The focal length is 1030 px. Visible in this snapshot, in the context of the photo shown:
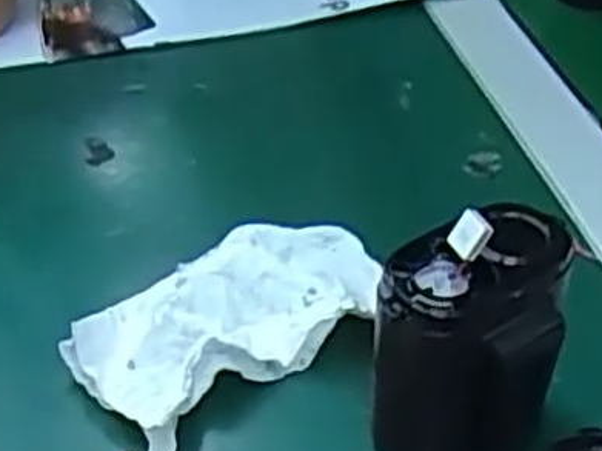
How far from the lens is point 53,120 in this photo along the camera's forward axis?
1.813ft

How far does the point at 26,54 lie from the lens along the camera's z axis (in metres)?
0.623

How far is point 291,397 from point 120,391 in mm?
67

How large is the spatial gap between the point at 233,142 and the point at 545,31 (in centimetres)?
25.1

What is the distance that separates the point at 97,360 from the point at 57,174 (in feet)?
0.522

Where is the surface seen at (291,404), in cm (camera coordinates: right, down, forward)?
(-0.4, 7.0, 40.0)

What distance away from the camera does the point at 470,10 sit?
647 mm

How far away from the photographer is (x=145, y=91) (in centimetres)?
57.7

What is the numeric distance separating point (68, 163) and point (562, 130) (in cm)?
37.2

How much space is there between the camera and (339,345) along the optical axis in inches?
16.22

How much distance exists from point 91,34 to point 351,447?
348 millimetres

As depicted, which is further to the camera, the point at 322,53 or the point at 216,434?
the point at 322,53

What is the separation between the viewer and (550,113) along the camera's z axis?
2.405 ft

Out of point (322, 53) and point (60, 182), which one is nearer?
point (60, 182)

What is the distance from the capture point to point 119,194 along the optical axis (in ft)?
1.720

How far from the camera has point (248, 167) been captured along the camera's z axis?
536 mm

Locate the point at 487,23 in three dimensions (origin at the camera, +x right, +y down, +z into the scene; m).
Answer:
(0.112, -0.122, 0.661)

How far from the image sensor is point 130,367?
0.397 metres

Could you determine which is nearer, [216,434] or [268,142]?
[216,434]

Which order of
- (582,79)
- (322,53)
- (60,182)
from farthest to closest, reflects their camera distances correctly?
(582,79)
(322,53)
(60,182)

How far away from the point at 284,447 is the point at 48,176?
21.9 cm

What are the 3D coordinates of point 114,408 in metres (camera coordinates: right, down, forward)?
(-0.071, 0.070, 0.384)

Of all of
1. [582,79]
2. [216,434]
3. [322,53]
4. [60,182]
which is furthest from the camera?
[582,79]
